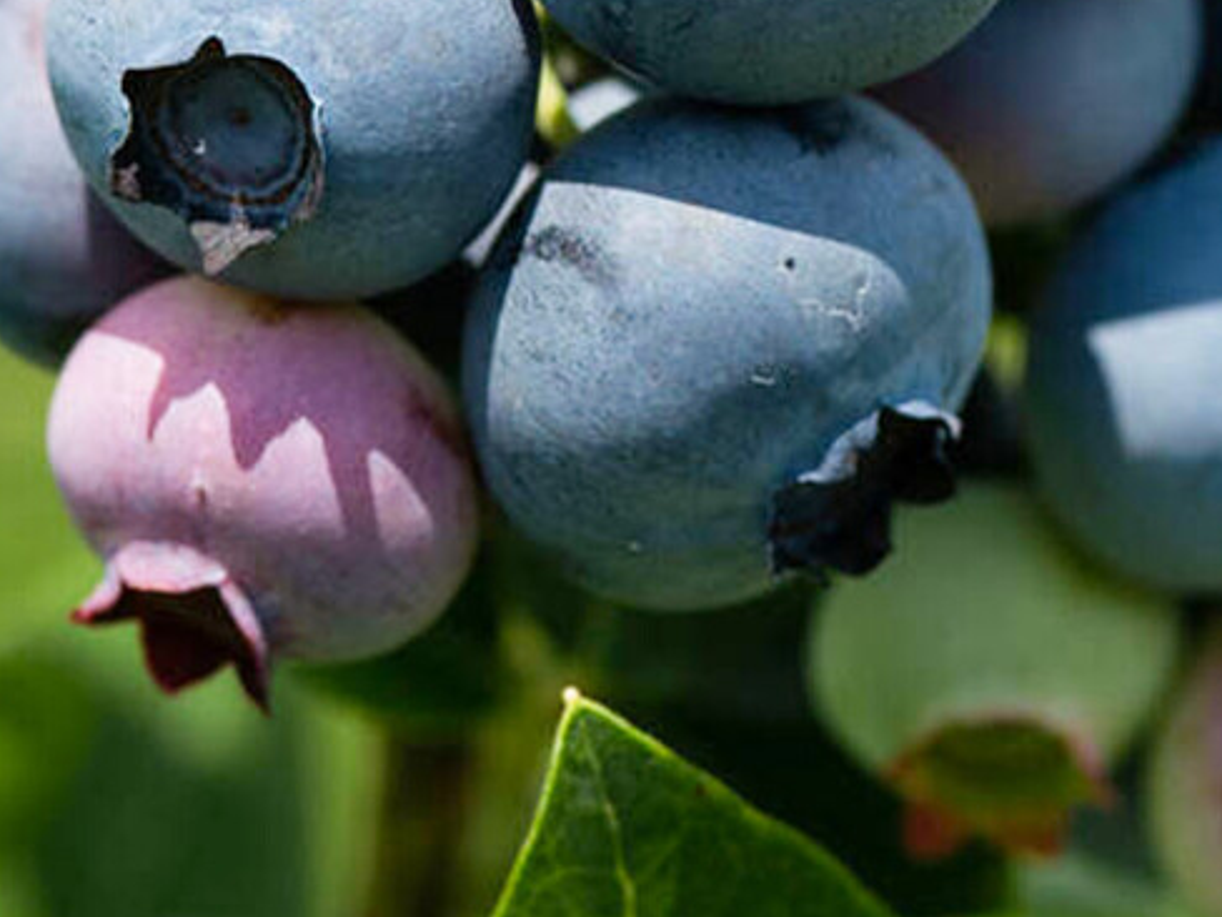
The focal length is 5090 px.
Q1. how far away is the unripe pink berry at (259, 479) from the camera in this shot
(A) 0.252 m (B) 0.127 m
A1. (B) 0.127 m

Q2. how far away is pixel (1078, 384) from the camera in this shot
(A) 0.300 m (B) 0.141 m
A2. (B) 0.141 m

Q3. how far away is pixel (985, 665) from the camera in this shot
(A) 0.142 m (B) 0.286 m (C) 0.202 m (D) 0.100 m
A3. (A) 0.142 m

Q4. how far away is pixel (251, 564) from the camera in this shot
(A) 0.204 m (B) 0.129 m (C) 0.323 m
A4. (B) 0.129 m

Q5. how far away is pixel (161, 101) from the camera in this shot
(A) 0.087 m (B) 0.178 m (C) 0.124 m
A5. (C) 0.124 m

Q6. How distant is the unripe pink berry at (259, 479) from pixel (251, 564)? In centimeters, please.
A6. 0.3 cm

